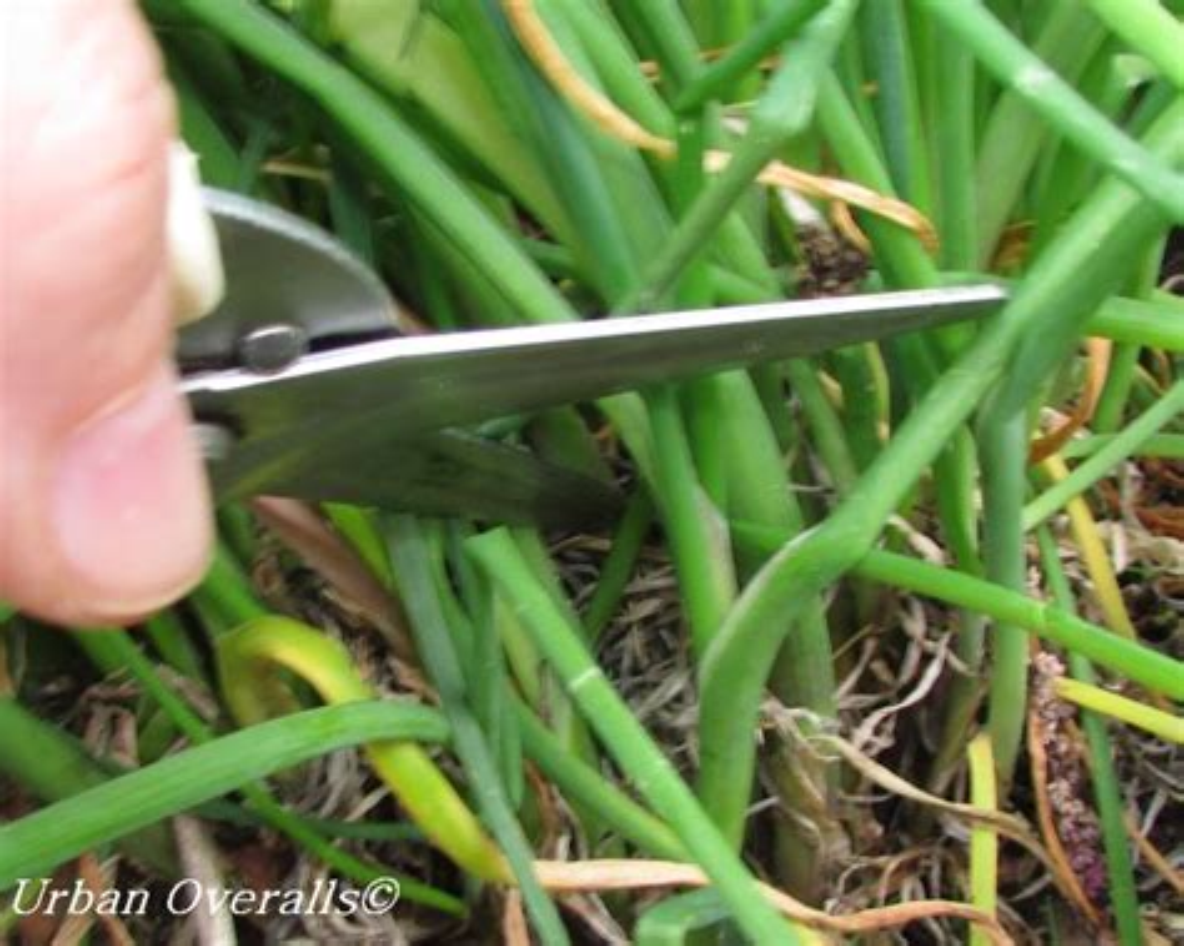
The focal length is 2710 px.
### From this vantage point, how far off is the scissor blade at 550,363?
20.5 cm

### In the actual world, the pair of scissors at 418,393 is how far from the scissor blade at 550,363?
1.0 cm

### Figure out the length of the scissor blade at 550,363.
6.1 cm

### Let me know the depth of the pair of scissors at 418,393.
20.5 cm

